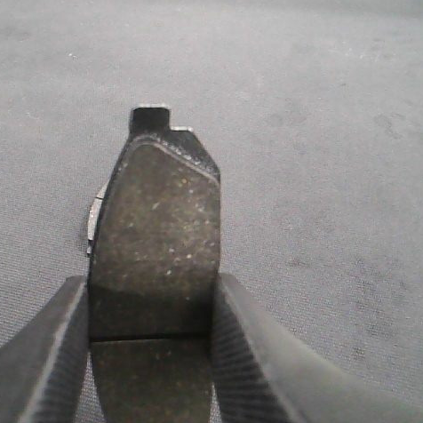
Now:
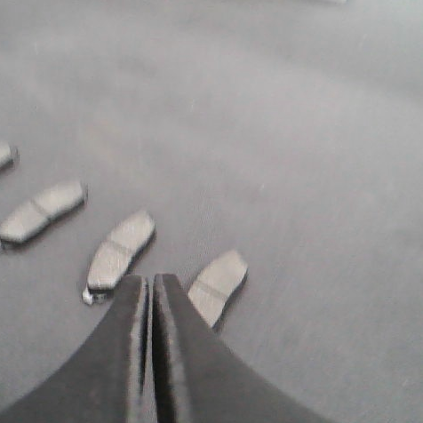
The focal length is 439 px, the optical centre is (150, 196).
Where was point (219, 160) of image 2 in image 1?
[103, 95]
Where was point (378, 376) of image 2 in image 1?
[268, 230]
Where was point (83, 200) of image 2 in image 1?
out of view
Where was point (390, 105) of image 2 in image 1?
[252, 16]
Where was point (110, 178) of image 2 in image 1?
[0, 133]
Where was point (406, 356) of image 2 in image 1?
[289, 209]
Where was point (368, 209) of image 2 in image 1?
[243, 104]
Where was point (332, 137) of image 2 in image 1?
[204, 53]
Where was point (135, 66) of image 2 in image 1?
[6, 31]
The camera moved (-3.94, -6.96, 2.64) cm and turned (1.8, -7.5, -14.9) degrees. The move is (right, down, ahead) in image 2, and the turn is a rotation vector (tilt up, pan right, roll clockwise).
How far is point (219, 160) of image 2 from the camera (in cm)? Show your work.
Match in image 1: (103, 95)
Lens distortion: small
Without the rotation = (103, 95) rotated by (-1.8, 7.5, 14.9) degrees = (186, 108)
Shift in y = 108 − 160 = -52 px
Pixels from centre = 108 − 196 = -88 px
Depth = (focal length × move down − pixels from centre × move ahead) ÷ shift = (439 × (-6.96) − (-88) × 2.64) ÷ (-52) = (-3055.44 − (-232.32)) ÷ (-52) = -2823.12 ÷ (-52) = 54.3 cm
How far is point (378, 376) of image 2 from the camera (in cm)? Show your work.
Match in image 1: (268, 230)
Lens distortion: small
Without the rotation = (268, 230) rotated by (-1.8, 7.5, 14.9) degrees = (317, 284)
Shift in y = 284 − 376 = -92 px
Pixels from centre = 284 − 196 = 88 px
Depth = (focal length × move down − pixels from centre × move ahead) ÷ shift = (439 × (-6.96) − 88 × 2.64) ÷ (-92) = (-3055.44 − 232.32) ÷ (-92) = -3287.76 ÷ (-92) = 35.7 cm
